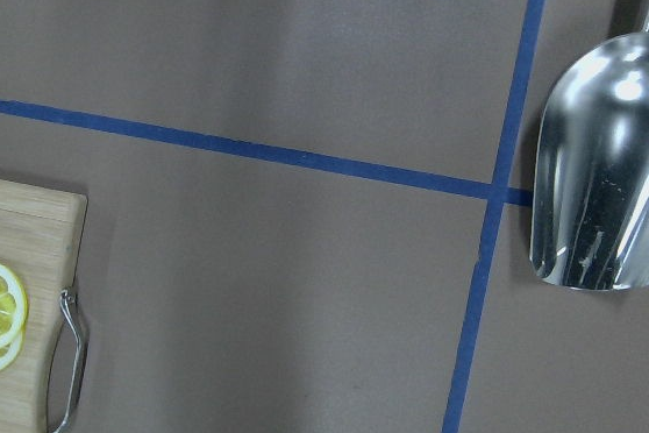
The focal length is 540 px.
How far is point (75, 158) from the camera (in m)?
0.363
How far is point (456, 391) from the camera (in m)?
0.343
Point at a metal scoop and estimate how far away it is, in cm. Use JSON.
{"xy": [593, 172], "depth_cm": 31.4}
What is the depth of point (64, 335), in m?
0.363
